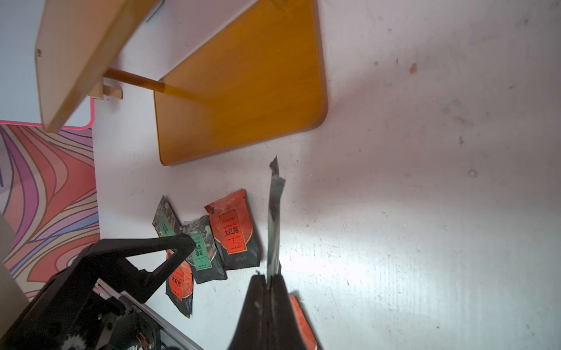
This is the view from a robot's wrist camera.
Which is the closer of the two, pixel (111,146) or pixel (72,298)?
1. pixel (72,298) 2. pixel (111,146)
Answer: 1
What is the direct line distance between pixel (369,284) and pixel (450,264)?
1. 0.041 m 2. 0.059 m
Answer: 2
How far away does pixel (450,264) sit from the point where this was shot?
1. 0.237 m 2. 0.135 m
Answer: 2
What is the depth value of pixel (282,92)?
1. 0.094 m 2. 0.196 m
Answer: 2
